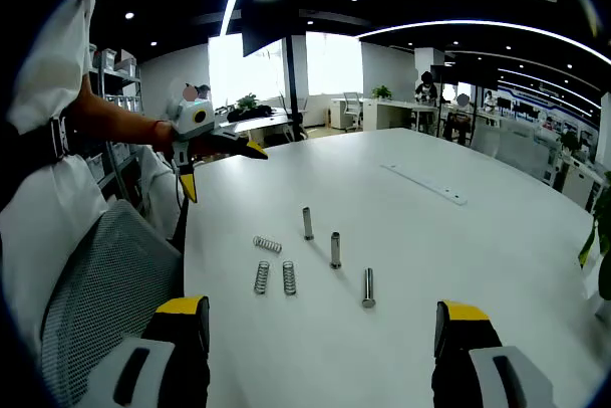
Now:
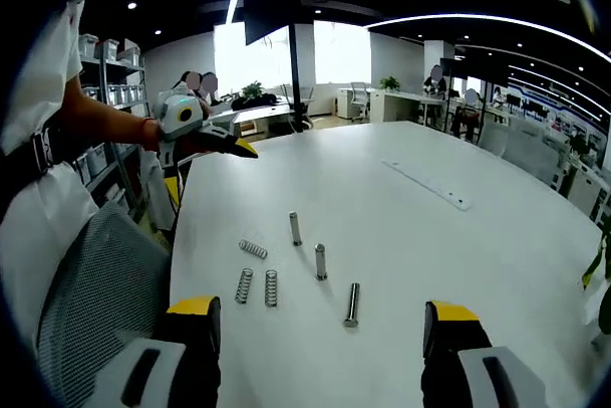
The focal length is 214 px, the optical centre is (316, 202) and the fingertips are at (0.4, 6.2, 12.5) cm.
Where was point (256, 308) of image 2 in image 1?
[275, 297]
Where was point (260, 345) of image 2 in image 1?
[281, 331]
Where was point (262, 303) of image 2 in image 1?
[281, 292]
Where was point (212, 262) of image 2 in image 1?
[226, 258]
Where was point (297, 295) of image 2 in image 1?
[313, 284]
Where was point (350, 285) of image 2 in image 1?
[363, 271]
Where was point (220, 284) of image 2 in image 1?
[233, 280]
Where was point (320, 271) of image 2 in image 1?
[334, 260]
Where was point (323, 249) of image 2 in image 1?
[338, 237]
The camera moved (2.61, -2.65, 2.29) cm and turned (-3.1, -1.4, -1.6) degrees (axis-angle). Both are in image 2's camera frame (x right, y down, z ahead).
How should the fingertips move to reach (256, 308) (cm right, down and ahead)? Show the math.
In image 1: (275, 297)
Lens distortion: too large to triangulate
Depth by eye ≈ 24.4 cm
Right of the camera ≈ -7.8 cm
Down from the camera ≈ 13.6 cm
Offset = (right, down, depth) - fingertips = (-7.8, 13.6, 24.4) - (0.4, 6.2, 12.5) = (-8.2, 7.4, 11.9) cm
Between the fingers? no
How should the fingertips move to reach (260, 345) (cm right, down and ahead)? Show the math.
In image 1: (281, 331)
Lens distortion: too large to triangulate
Depth by eye ≈ 20.0 cm
Right of the camera ≈ -6.5 cm
Down from the camera ≈ 16.4 cm
Offset = (right, down, depth) - fingertips = (-6.5, 16.4, 20.0) - (0.4, 6.2, 12.5) = (-6.9, 10.2, 7.5) cm
Between the fingers? no
